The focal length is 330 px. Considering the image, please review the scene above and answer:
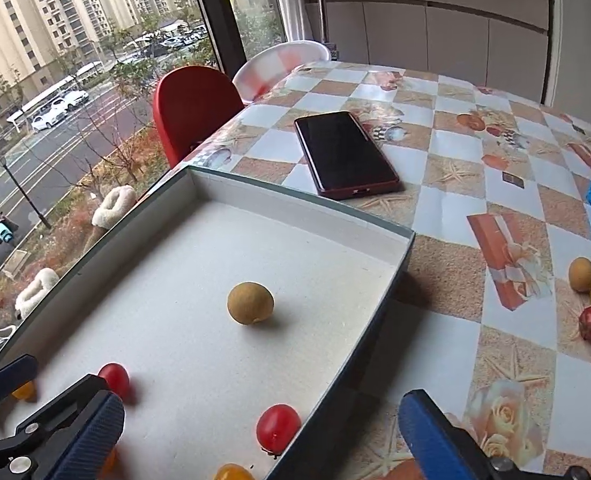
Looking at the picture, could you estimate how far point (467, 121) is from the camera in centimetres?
38.1

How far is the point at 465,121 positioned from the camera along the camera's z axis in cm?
38.0

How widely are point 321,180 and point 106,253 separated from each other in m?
0.195

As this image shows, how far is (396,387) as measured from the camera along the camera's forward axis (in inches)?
6.44

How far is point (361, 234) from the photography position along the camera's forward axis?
22.4 centimetres

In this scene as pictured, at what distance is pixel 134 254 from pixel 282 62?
1247 millimetres

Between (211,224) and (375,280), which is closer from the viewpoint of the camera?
(375,280)

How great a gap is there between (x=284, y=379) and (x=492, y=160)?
1.034ft

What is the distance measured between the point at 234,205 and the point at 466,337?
0.212 meters

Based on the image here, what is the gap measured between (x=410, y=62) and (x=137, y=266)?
1.584m

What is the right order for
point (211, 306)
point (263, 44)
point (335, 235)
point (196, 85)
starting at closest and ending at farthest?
point (211, 306) → point (335, 235) → point (196, 85) → point (263, 44)

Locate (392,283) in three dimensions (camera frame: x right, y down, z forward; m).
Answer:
(0.054, 0.023, 0.175)

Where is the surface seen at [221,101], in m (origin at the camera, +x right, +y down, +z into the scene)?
(-0.217, -0.444, 0.956)

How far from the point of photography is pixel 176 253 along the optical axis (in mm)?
256

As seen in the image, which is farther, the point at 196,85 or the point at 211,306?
the point at 196,85

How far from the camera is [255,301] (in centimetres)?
18.9

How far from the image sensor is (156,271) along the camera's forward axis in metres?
0.244

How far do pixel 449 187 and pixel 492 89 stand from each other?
37.1 cm

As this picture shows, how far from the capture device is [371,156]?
0.311 metres

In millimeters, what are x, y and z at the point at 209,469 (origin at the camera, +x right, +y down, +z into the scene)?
(-43, 118, 137)

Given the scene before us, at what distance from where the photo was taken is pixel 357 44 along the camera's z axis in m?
1.391

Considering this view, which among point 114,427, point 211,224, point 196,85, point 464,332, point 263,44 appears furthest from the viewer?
point 263,44

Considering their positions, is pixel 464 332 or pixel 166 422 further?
pixel 464 332
